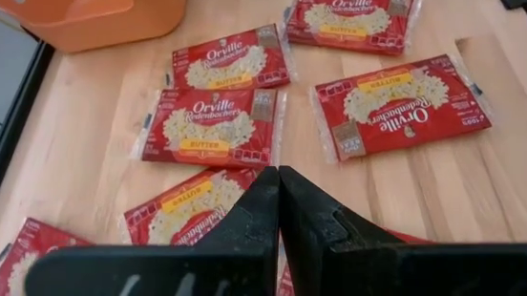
Input: From the basket seen at 103,0, how far is the red bag seen at 174,219? Give it in inches.
Output: Roughly 18.3 inches.
Input: Please estimate how far the red popcorn packet seen at 351,20 lies from the popcorn bag seen at 243,60. Give it in inches.
Output: roughly 6.2 inches
Input: how long is the popcorn bag seen at 243,60 actually, not in the image
Give it in inches.
Output: Probably 7.1 inches.
Input: Tell me the distance from the viewpoint to the basket seen at 103,0. Give it in inches.
Output: About 23.1 inches from the camera.
Input: Which one's further back, the red bag seen at 174,219 or the popcorn bag seen at 243,60?
Output: The more distant is the popcorn bag.
